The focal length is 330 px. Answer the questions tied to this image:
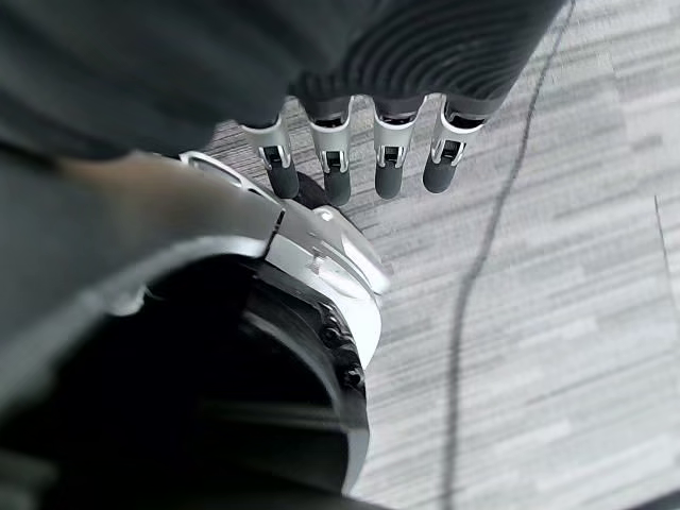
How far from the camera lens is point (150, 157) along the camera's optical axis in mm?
83

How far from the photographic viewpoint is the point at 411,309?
648mm

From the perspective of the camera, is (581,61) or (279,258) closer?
(279,258)

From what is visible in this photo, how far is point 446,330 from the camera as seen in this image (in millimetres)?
656

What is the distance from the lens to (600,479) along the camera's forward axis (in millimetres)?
706

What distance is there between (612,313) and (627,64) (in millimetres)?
474

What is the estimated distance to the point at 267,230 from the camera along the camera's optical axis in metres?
0.112

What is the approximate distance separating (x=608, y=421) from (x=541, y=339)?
9.45 inches

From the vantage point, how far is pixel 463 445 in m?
0.682

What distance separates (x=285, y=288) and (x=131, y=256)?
4.5 centimetres

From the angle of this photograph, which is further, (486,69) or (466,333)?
(466,333)

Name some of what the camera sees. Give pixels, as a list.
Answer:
- grey striped carpet (574,266)

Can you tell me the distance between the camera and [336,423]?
130mm

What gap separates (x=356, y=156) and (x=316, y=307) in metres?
0.537

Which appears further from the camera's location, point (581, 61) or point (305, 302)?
point (581, 61)

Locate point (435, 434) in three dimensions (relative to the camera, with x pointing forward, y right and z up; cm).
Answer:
(67.7, 22.2, -33.0)

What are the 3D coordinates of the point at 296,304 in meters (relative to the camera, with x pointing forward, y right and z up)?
(0.107, -0.009, -0.011)

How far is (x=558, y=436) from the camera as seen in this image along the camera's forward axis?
691mm
